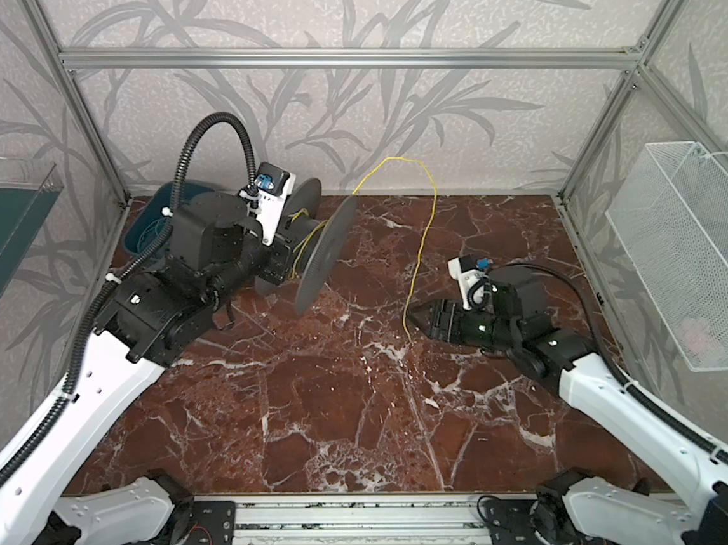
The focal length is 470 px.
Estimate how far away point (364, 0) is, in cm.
90.4
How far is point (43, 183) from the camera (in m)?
0.746
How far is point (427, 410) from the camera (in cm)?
88.1
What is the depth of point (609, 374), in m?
0.541
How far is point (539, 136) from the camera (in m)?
1.153
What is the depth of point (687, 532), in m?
0.466
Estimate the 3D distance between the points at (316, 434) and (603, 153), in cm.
93.5
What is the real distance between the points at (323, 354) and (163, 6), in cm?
75.2
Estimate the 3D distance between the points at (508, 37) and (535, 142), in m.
0.310
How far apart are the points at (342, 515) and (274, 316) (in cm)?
39.5
